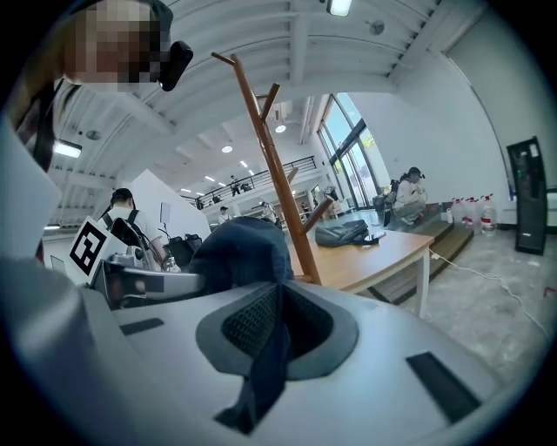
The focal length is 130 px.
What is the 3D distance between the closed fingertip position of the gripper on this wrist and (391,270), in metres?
0.595

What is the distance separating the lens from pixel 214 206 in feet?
19.764

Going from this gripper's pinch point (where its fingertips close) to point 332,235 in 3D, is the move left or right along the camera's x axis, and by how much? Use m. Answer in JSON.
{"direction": "right", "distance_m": 0.402}

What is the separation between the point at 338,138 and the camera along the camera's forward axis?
450.7cm

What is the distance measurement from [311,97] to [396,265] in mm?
5999

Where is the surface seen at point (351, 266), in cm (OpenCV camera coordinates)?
(34.2, 22.6, 56.8)

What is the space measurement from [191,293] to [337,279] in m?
0.553

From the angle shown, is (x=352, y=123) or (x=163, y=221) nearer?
(x=163, y=221)

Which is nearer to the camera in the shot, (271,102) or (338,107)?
(271,102)

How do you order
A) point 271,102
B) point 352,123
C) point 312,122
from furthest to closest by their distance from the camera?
point 312,122 → point 352,123 → point 271,102

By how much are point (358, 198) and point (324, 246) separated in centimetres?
493.0

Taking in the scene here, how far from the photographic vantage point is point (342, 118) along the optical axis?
3697mm

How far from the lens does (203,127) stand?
4.987 feet

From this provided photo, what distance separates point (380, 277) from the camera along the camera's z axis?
43.5 cm

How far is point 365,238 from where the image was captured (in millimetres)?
773

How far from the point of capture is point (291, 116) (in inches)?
208.45

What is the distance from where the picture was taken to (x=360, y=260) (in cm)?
58.4

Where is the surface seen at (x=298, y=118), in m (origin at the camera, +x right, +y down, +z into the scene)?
(0.913, -4.874, 5.389)

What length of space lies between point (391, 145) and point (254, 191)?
215.37 inches

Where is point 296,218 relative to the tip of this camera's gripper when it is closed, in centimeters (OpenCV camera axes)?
(4.1, -5.5, 16.7)

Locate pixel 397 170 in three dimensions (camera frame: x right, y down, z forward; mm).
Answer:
(2684, -1120, 2312)

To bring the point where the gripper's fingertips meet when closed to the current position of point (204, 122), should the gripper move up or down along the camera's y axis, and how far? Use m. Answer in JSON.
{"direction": "up", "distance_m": 1.458}

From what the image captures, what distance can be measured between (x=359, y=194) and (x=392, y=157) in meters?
2.462

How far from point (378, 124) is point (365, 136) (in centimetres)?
104.3

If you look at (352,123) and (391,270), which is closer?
(391,270)

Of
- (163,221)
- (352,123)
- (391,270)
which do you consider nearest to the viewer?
(391,270)

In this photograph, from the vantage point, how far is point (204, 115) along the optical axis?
145.8 centimetres
